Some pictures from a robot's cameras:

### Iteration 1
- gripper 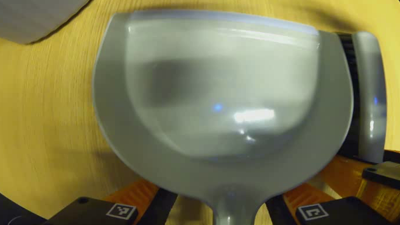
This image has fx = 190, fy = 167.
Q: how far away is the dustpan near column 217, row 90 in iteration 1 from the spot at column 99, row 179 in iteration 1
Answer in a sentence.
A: In the real scene, the spot at column 99, row 179 in iteration 1 and the dustpan near column 217, row 90 in iteration 1 are separated by 15.2 cm, point to point.
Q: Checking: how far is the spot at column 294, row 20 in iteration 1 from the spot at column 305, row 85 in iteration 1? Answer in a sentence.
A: Taking depth into account, the spot at column 294, row 20 in iteration 1 and the spot at column 305, row 85 in iteration 1 are 8.6 cm apart.

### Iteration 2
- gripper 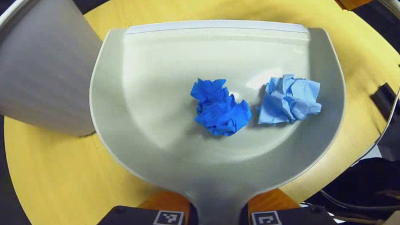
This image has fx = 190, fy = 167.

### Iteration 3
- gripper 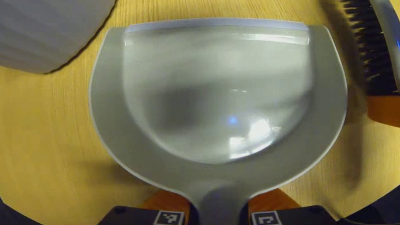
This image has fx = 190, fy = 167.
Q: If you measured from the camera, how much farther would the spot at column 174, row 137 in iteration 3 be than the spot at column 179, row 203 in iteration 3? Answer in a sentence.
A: From the viewpoint, the spot at column 174, row 137 in iteration 3 is farther than the spot at column 179, row 203 in iteration 3 by approximately 4.0 cm.
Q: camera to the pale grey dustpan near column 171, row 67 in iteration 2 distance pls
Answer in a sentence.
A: The z-distance from the camera to the pale grey dustpan near column 171, row 67 in iteration 2 is 15.6 cm.
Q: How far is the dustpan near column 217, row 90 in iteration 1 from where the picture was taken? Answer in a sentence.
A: The distance between the lens and the dustpan near column 217, row 90 in iteration 1 is 14.7 cm.
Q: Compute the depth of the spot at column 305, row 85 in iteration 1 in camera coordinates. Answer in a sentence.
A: As far as I can tell, the spot at column 305, row 85 in iteration 1 is 14.2 cm from the camera.
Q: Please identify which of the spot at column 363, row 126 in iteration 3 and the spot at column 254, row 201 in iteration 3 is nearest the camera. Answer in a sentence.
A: Between the spot at column 254, row 201 in iteration 3 and the spot at column 363, row 126 in iteration 3, the nearer to the camera turns out to be the spot at column 254, row 201 in iteration 3.
